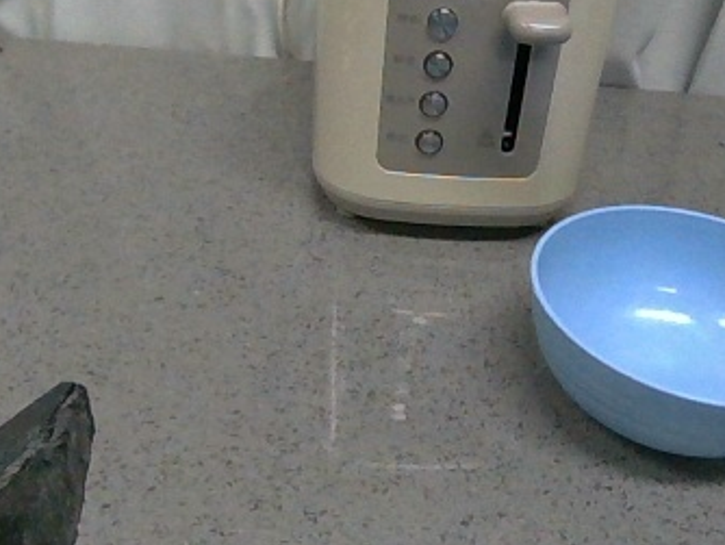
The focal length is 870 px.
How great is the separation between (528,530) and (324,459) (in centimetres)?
8.5

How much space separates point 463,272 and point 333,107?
11.3cm

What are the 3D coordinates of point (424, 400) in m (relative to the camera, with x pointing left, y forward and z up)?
(-0.027, 0.385, -0.057)

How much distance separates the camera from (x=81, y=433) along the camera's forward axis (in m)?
0.096

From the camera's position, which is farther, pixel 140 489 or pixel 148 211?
pixel 148 211

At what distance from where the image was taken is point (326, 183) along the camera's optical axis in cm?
48.5

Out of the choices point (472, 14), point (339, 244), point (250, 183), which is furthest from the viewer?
point (250, 183)

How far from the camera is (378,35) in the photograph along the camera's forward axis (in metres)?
0.423

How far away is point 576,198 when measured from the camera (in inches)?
21.54

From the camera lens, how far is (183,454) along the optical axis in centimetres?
35.0

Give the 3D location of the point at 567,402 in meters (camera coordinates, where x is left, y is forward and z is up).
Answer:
(-0.092, 0.390, -0.058)

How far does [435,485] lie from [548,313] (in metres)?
0.082

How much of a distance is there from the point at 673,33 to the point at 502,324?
0.377m

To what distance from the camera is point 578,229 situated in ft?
1.347

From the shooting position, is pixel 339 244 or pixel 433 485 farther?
pixel 339 244

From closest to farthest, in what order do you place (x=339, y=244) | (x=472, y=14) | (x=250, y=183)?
1. (x=472, y=14)
2. (x=339, y=244)
3. (x=250, y=183)

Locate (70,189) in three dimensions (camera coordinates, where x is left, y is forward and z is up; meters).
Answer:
(0.176, 0.522, 0.050)

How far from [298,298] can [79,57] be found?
376 millimetres

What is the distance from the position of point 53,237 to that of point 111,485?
190mm

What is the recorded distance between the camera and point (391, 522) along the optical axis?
0.328 metres

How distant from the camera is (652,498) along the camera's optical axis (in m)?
0.345

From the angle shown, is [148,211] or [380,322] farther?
[148,211]

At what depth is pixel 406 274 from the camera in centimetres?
46.6
